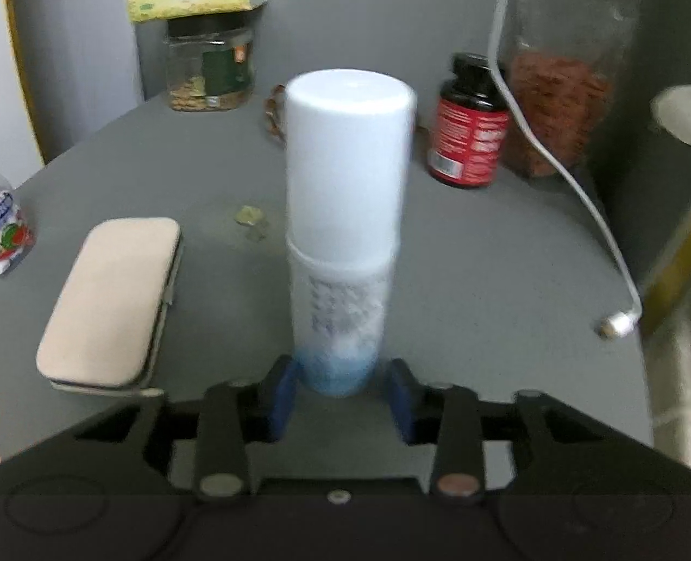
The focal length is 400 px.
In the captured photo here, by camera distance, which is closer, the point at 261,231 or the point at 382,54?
the point at 261,231

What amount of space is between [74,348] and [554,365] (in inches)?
9.72

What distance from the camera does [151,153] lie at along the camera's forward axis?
12.37 inches

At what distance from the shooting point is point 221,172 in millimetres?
294

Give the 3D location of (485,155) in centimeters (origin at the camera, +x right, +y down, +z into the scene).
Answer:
(10.8, -9.6, 28.5)

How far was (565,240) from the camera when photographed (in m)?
0.27

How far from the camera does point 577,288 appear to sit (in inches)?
9.16

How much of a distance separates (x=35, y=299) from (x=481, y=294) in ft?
0.89

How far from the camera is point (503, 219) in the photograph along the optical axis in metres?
0.28

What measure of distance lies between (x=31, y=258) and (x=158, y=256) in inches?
4.38

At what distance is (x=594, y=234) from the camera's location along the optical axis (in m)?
0.28

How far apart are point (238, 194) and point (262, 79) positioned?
26.4cm

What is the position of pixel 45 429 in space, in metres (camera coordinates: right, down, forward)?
(-0.144, 0.072, 0.143)

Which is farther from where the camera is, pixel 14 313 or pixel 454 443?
pixel 14 313

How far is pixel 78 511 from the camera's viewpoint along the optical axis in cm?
4.2

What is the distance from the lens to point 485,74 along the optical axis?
260 millimetres

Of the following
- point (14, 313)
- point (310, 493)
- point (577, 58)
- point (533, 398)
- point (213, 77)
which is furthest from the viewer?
point (213, 77)
